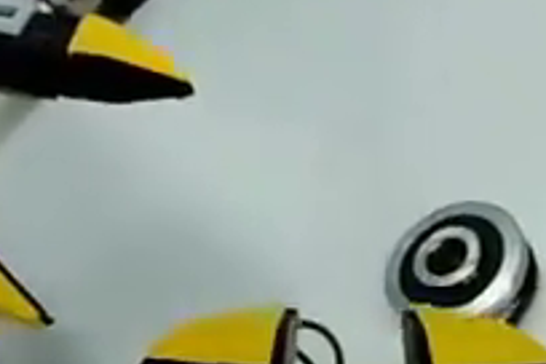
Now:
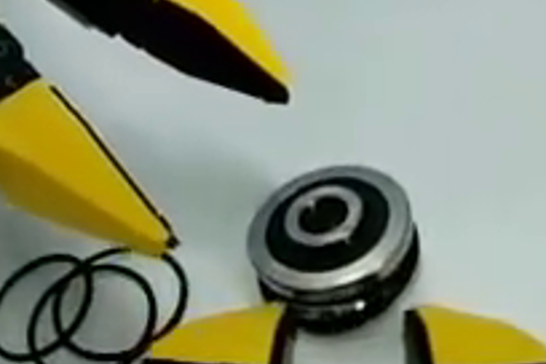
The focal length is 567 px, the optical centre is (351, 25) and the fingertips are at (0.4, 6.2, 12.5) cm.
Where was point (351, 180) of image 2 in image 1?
[462, 217]
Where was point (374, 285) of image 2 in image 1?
[506, 306]
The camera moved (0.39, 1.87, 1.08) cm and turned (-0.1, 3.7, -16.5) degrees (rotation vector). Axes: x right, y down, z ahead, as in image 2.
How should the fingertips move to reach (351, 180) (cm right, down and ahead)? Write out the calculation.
In image 1: (462, 217)
Lens distortion: too large to triangulate
Depth: about 14.1 cm
Right of the camera = (x - centre x) * depth / focal length = (351 - 351) * 14.1 / 567 = 0.0 cm
Down from the camera = (y - centre y) * depth / focal length = (180 - 25) * 14.1 / 567 = 3.9 cm
From the fingertips = (right, down, depth) - fingertips = (0.0, 3.9, 14.1) - (0.4, 6.2, 12.5) = (-0.4, -2.3, 1.6) cm
If I closed now, would that point be between the fingertips? no
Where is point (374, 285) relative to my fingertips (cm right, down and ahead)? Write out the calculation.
In image 1: (506, 306)
Lens distortion: too large to triangulate
Depth: about 12.1 cm
Right of the camera: about 0.5 cm
Down from the camera: about 6.0 cm
From the fingertips = (right, down, depth) - fingertips = (0.5, 6.0, 12.1) - (0.4, 6.2, 12.5) = (0.1, -0.2, -0.4) cm
If I closed now, would that point be between the fingertips? yes
